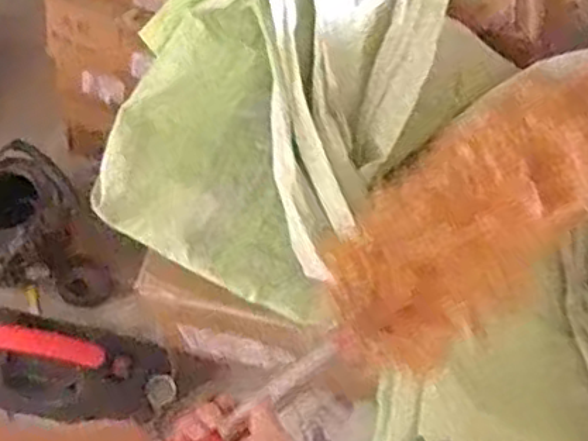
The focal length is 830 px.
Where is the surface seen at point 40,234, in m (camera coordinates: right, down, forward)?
(-0.435, 0.025, 1.368)

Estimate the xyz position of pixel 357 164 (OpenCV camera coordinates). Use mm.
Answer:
(61, -61, 881)

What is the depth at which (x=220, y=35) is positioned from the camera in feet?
3.095

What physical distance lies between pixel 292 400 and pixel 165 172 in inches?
18.21

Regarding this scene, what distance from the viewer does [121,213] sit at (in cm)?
97.6

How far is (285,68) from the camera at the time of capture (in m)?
0.852

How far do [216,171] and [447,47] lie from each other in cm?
30.3

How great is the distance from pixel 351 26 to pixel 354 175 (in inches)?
6.16

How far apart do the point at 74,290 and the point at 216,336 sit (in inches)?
12.39

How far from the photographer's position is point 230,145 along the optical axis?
98.2 centimetres

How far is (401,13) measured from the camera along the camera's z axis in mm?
934

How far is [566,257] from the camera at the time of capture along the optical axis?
3.286 feet

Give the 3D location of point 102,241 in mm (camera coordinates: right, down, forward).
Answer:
(-333, 36, 1398)

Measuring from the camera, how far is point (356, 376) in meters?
1.264

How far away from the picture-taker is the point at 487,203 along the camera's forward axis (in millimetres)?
687

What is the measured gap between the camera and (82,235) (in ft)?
4.547
